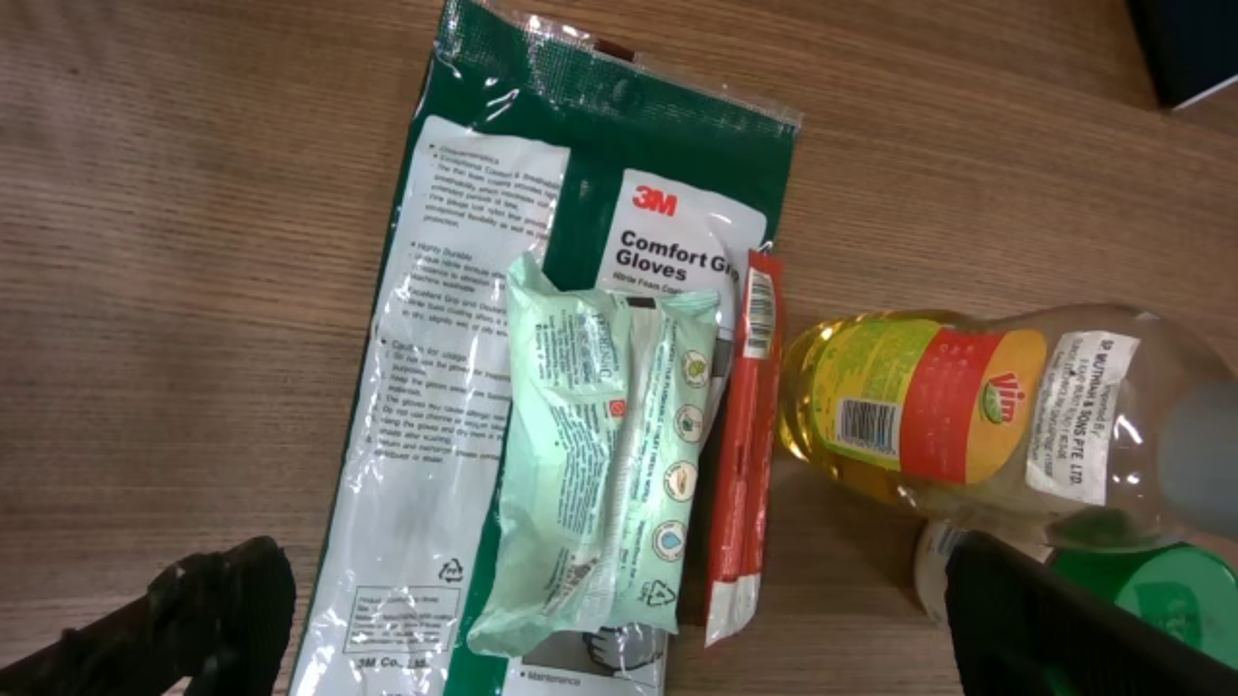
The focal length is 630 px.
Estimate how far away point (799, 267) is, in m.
0.257
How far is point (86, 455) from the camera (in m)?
0.199
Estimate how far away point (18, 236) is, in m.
0.195
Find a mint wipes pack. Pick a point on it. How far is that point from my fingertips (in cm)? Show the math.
Where the fingertips would meet: pixel (616, 571), depth ~ 9.5 cm
Mint wipes pack: pixel (612, 348), depth ~ 19.5 cm
Ahead = object depth - fingertip depth = 19.5 - 9.5 = 10.0 cm
Right of the fingertips ~ -0.2 cm
Down from the fingertips ~ -3.4 cm
Total distance = sqrt(ahead**2 + right**2 + down**2) = sqrt(10.0**2 + (-0.2)**2 + (-3.4)**2) = 10.6 cm
